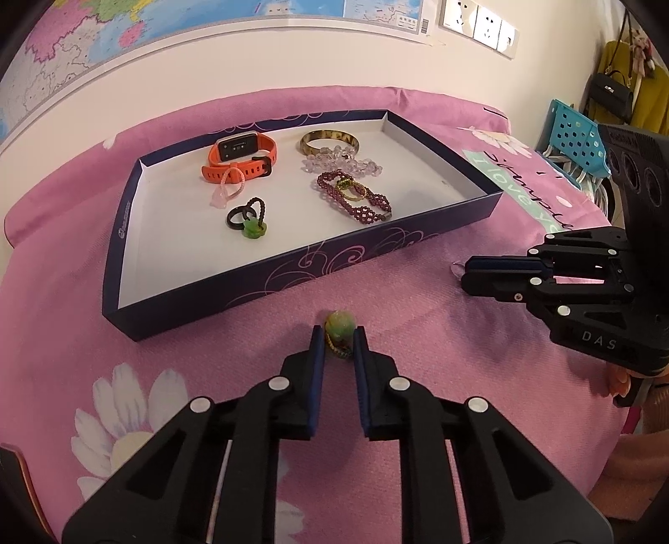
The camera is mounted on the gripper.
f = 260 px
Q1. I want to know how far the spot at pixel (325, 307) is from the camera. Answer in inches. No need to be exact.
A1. I'd estimate 6 inches.

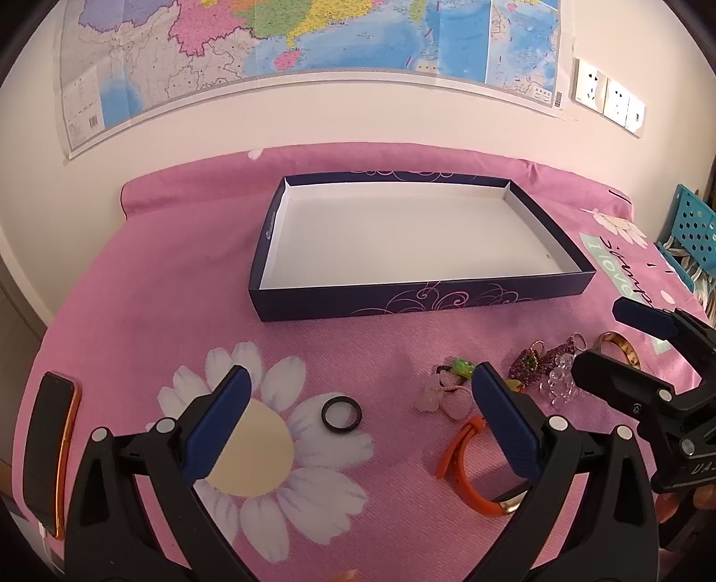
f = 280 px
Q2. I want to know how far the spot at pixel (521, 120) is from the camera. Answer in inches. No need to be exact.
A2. I'd estimate 13 inches.

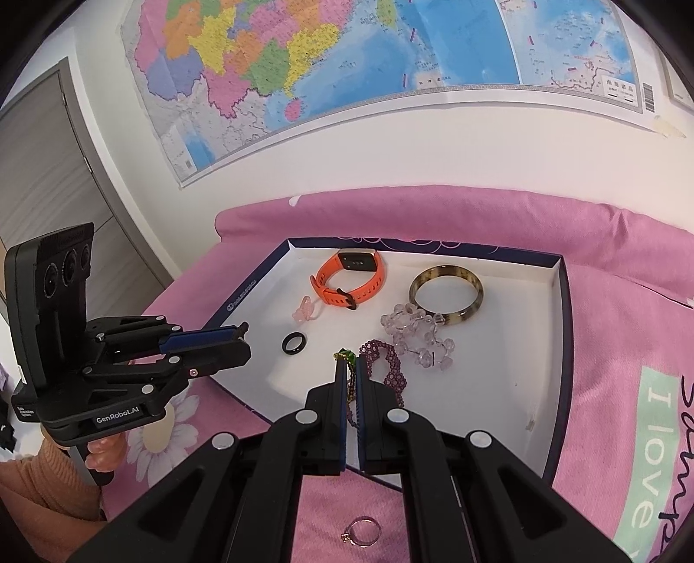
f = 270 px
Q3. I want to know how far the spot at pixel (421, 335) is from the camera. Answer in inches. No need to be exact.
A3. I'd estimate 7 inches.

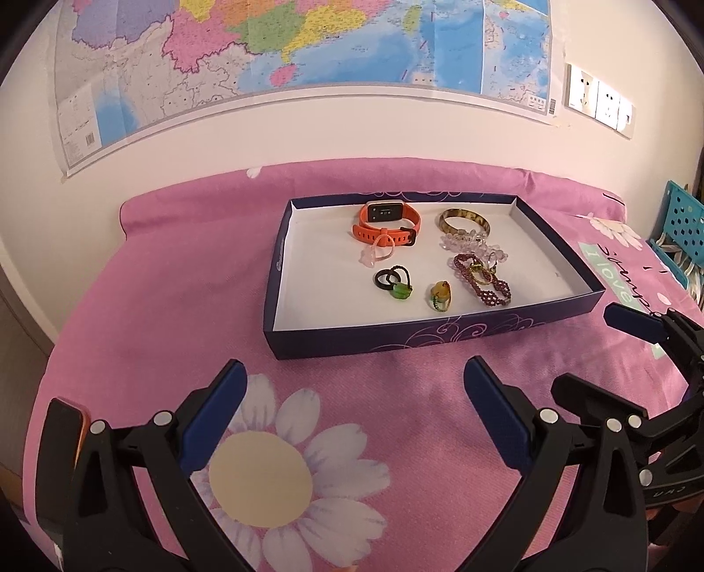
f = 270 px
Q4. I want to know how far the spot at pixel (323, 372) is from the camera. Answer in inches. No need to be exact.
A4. I'd estimate 7 inches.

